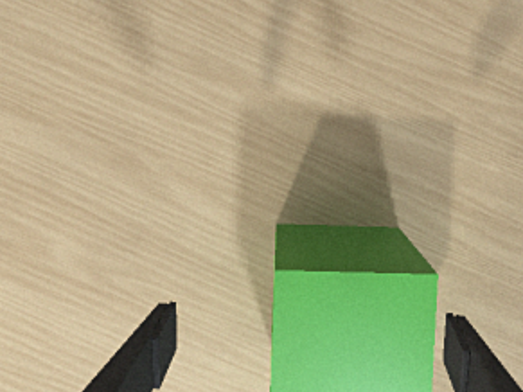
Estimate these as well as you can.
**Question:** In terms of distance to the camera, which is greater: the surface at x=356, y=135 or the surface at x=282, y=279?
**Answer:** The surface at x=356, y=135 is the more distant one.

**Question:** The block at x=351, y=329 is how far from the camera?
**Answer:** 0.178 metres or so.

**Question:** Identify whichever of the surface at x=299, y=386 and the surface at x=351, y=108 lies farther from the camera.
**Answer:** The surface at x=351, y=108, it's more distant.

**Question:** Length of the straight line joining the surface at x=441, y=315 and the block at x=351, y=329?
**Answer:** 0.077 metres

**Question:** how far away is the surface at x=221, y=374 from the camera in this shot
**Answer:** Close to 0.244 metres.

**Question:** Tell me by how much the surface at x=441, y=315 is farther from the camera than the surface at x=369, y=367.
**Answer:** It's 0.054 metres deeper.

